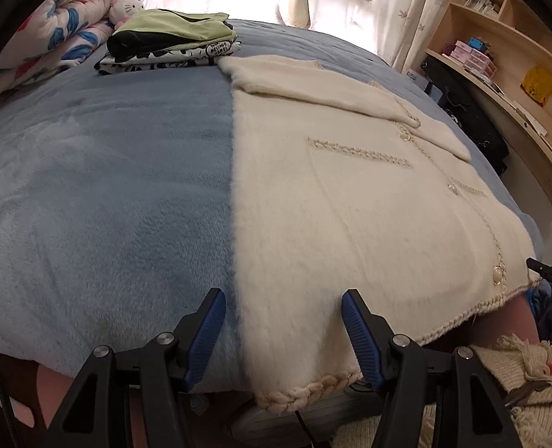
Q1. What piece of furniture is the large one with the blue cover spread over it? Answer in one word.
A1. Bed

Q2. camera to the cream fuzzy cardigan at (338, 205) distance pls
Give it in centimeters. A rough figure will do. Tell me briefly.
A2. 17 cm or so.

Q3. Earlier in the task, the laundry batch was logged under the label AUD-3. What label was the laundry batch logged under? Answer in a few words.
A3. AUD-3

Q4. Can you tell how far the surface at (346, 164) is from the camera in centimeters? A rough figure will do. Tell me briefly.
A4. Estimated at 22 cm.

Q5. Tell me how far into the scene the surface at (426, 60) sits, measured from the camera. Give it in centimeters. A rough figure will do. Tell me briefly.
A5. About 97 cm.

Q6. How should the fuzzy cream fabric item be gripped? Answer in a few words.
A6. Gently, without snagging the knit

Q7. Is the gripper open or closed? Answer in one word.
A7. Open

